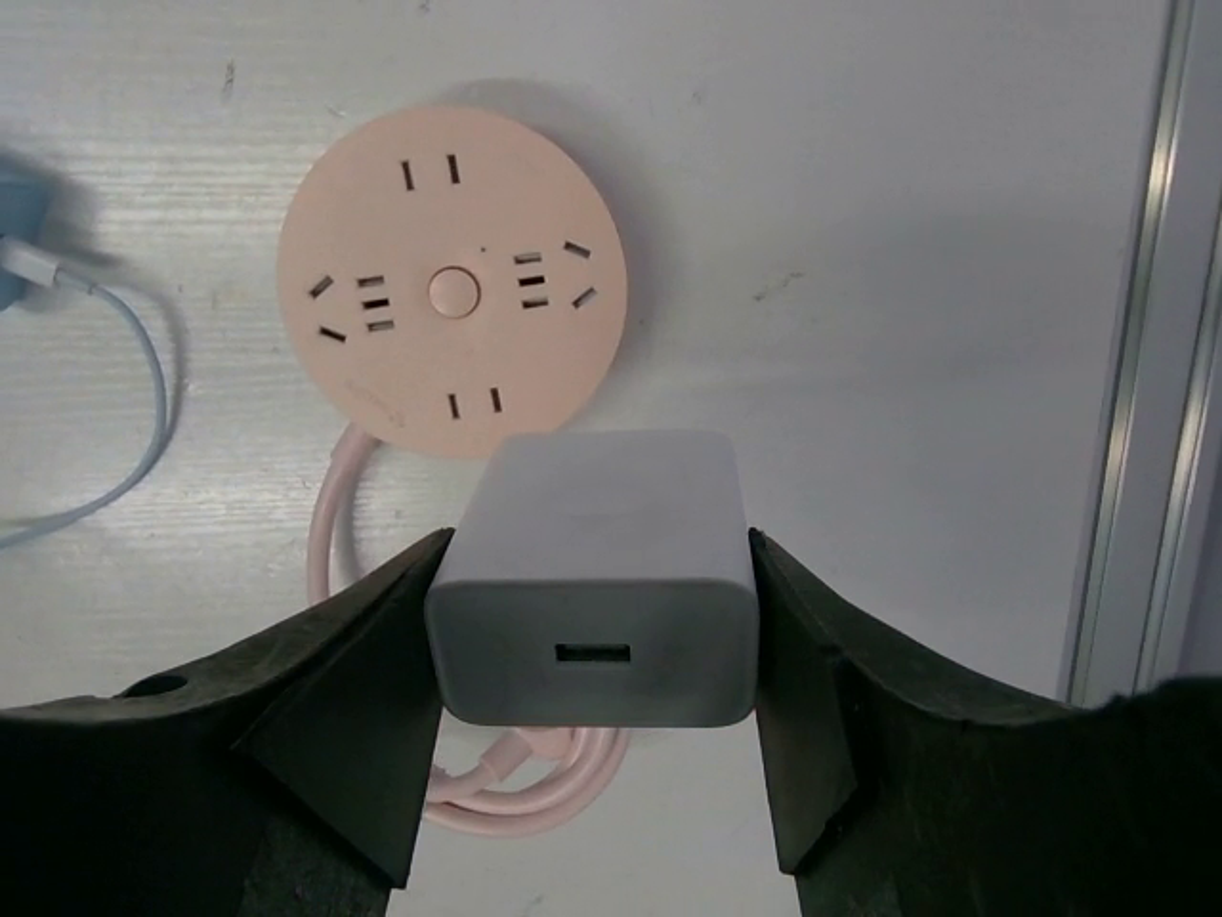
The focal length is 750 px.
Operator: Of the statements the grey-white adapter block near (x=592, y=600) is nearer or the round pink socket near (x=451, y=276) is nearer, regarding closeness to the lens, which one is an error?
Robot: The round pink socket is nearer.
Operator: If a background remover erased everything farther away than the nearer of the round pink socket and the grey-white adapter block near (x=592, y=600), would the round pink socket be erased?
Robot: Yes.
